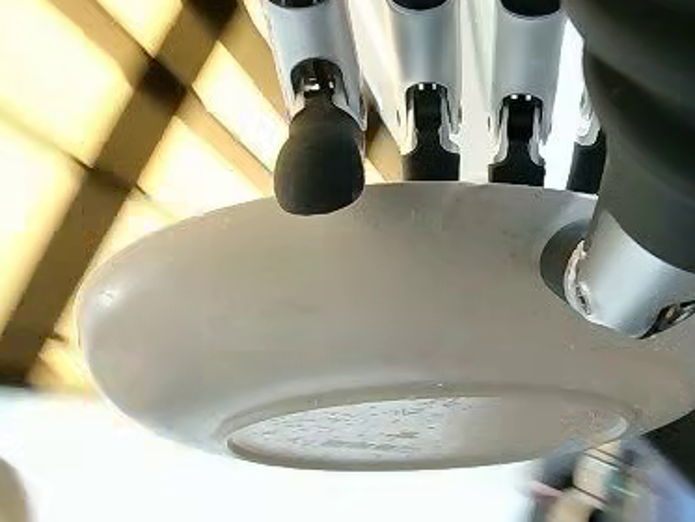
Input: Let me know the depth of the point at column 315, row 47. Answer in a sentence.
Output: From the lens, the point at column 315, row 47 is about 127 millimetres away.
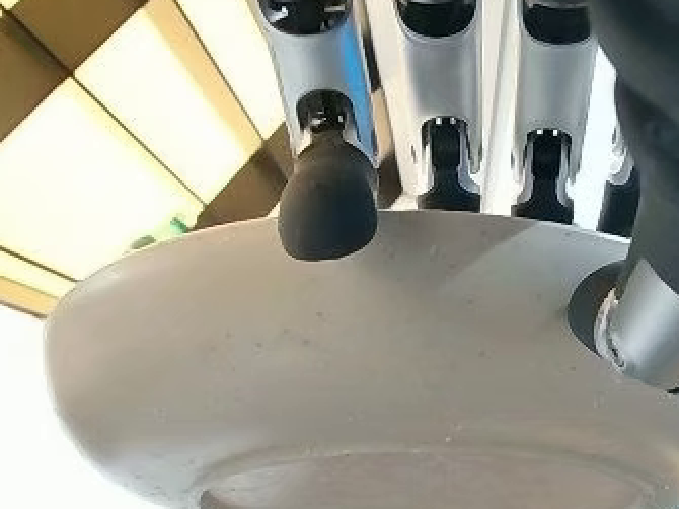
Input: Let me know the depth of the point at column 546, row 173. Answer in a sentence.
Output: From the lens, the point at column 546, row 173 is about 141 millimetres away.
